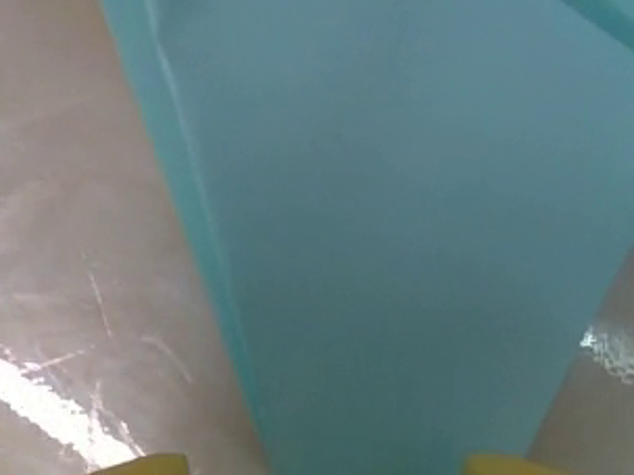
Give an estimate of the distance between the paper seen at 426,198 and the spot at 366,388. 2.8 cm.
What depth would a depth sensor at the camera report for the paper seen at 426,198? 11.5 cm.
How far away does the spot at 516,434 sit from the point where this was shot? 11.7 cm.
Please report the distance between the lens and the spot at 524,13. 11.2 cm.
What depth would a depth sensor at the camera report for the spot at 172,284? 11.9 cm.
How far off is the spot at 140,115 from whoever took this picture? 11.7 cm.
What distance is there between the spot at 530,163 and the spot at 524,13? 2.1 cm.
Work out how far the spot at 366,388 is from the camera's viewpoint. 11.8 cm.
